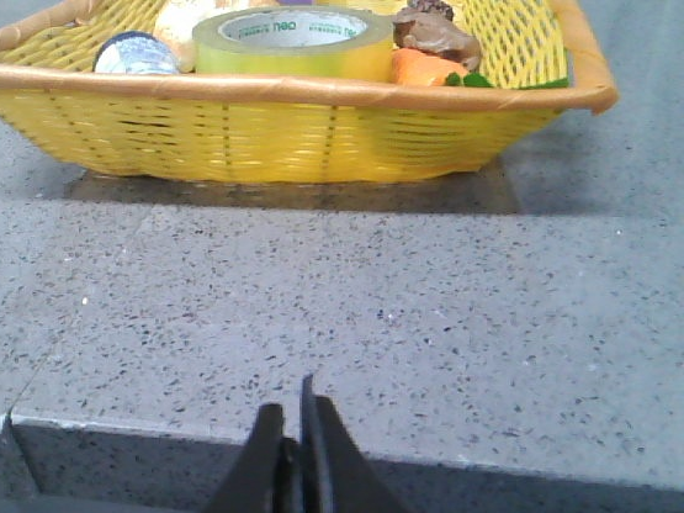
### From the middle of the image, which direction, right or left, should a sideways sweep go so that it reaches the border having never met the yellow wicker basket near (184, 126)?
right

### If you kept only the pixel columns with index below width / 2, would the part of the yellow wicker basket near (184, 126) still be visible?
yes

